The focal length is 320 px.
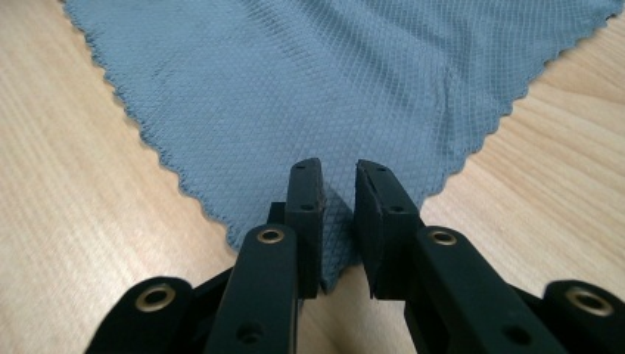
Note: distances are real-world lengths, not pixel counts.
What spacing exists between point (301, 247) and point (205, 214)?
0.165ft

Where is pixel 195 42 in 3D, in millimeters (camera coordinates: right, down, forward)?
(-55, -64, 151)

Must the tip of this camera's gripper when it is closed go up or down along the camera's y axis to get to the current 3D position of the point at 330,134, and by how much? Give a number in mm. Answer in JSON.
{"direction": "up", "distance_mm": 21}

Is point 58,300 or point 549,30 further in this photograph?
point 549,30

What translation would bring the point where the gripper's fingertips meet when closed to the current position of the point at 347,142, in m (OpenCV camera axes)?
(0.004, -0.019, 0.001)

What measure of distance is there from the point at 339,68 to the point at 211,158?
2.89 inches

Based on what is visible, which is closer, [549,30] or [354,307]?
[354,307]

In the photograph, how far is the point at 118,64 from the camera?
14.3 centimetres

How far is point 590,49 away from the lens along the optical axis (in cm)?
16.0

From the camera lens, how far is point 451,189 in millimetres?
119

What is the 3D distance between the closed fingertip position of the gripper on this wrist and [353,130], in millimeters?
28

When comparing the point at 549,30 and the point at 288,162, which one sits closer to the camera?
the point at 288,162

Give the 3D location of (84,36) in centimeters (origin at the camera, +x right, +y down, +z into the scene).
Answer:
(-10.9, -6.7, 15.2)

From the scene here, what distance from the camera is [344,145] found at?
112mm

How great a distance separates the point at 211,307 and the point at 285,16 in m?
0.141

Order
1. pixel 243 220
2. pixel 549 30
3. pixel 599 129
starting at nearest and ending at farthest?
pixel 243 220
pixel 599 129
pixel 549 30

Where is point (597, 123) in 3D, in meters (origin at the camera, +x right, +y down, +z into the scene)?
(0.123, -0.023, 0.137)

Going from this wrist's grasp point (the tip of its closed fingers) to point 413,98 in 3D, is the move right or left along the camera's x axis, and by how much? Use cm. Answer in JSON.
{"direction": "right", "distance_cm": 3.5}

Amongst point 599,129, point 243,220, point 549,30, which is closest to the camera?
point 243,220

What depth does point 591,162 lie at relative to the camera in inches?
4.99

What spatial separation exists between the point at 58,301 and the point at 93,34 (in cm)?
12.2

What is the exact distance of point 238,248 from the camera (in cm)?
10.5

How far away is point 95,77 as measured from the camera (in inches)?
5.50

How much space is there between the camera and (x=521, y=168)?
124 mm

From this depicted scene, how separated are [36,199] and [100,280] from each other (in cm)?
4.1

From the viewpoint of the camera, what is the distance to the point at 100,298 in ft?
0.318

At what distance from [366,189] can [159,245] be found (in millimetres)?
70
